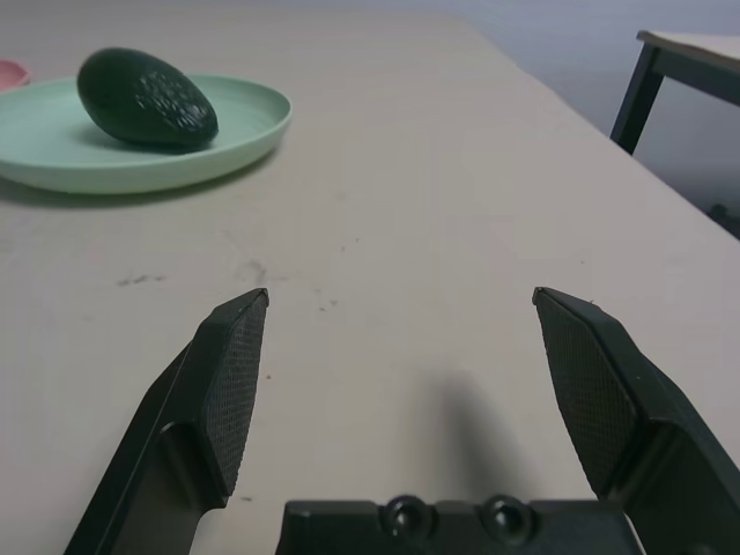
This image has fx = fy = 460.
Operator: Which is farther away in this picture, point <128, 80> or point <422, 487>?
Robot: point <128, 80>
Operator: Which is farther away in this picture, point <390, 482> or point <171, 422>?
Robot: point <390, 482>
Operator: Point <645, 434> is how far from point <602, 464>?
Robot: 1.4 cm
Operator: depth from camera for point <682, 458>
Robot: 7.3 cm
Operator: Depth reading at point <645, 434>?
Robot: 7.7 cm
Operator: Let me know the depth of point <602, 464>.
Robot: 8.7 cm
